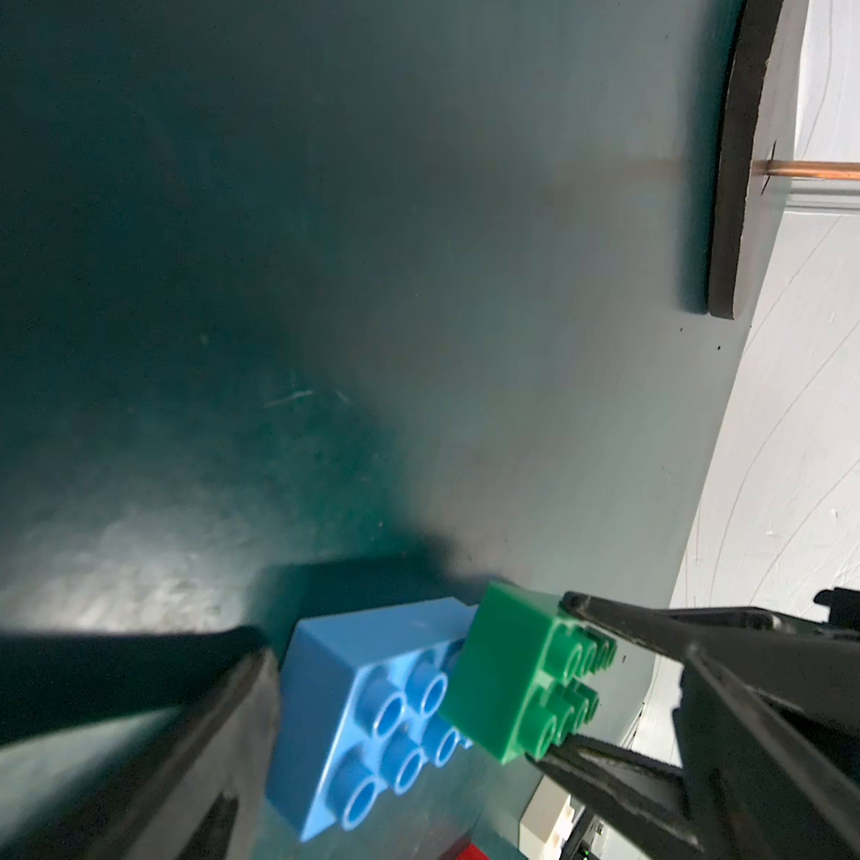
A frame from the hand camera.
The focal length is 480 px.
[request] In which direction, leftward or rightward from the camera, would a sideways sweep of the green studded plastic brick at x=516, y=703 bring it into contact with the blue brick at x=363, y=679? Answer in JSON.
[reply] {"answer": "leftward"}
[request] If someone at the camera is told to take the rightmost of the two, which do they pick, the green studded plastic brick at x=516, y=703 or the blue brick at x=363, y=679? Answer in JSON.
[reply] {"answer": "the green studded plastic brick"}
